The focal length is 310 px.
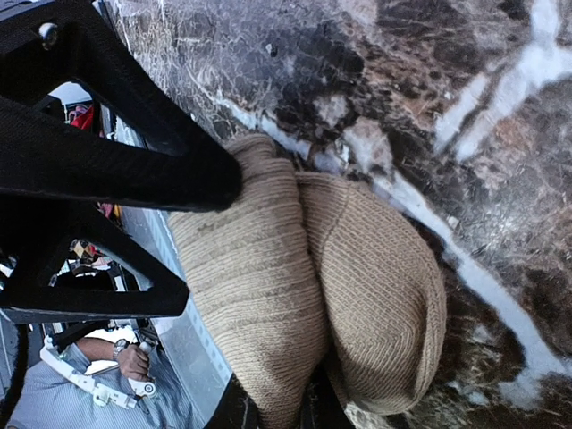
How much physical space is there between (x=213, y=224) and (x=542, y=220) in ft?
0.232

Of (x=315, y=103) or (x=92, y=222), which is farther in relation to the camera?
(x=92, y=222)

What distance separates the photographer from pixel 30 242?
0.318 feet

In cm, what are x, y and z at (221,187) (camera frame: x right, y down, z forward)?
(-1.3, -0.6, 7.1)

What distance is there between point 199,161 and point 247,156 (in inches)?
0.52

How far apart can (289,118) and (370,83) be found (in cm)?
3.0

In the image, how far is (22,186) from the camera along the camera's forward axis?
0.145 feet

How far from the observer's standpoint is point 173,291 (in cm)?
11.4

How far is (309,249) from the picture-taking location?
0.071 metres

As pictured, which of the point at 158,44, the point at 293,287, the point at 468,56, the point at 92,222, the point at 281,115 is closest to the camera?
the point at 468,56

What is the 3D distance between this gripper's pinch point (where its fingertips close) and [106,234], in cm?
8.8

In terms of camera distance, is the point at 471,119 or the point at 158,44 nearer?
the point at 471,119

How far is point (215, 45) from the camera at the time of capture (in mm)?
108

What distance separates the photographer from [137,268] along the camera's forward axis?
11.3 centimetres

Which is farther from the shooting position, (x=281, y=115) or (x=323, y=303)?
(x=281, y=115)

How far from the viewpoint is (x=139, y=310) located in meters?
0.104

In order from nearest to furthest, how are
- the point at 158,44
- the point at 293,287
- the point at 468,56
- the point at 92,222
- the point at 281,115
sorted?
the point at 468,56
the point at 293,287
the point at 281,115
the point at 92,222
the point at 158,44

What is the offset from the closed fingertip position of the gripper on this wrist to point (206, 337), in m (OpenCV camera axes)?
(-0.056, 0.044, 0.129)

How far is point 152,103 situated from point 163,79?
123 mm

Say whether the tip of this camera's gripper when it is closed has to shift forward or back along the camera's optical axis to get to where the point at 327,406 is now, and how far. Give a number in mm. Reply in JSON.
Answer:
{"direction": "back", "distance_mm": 32}

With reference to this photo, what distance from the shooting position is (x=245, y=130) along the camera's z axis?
0.350ft

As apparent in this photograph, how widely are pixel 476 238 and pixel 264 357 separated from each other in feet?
0.168

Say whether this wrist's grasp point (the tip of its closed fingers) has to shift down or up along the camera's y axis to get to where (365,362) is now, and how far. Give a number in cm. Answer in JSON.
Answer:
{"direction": "up", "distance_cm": 1.9}

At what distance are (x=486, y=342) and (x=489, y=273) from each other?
0.016 meters

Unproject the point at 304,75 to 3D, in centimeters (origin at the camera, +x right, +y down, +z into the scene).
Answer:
(0.7, -3.7, 7.6)

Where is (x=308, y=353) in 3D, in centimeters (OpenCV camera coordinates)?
(0.7, 3.2, 6.5)

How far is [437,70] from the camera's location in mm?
47
